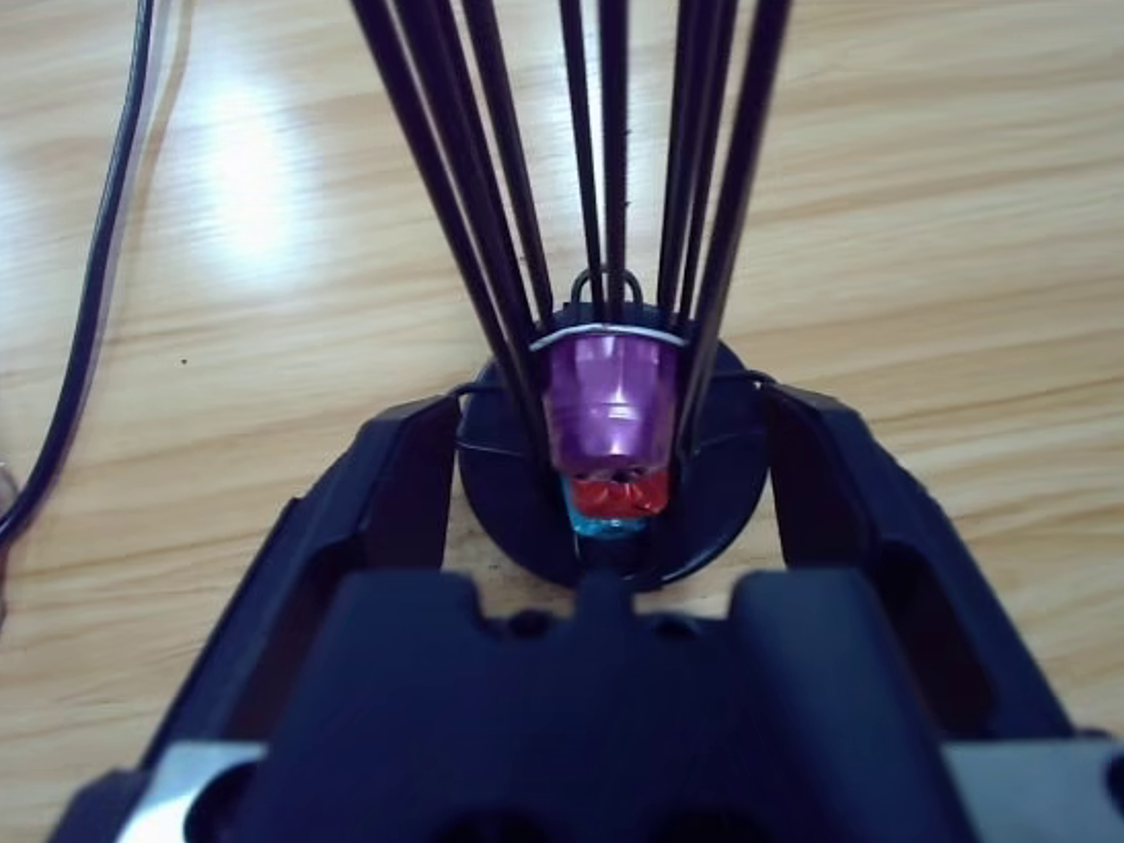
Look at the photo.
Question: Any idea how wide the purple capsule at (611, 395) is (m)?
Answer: 0.026

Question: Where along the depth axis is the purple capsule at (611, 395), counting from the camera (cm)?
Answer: 11.4

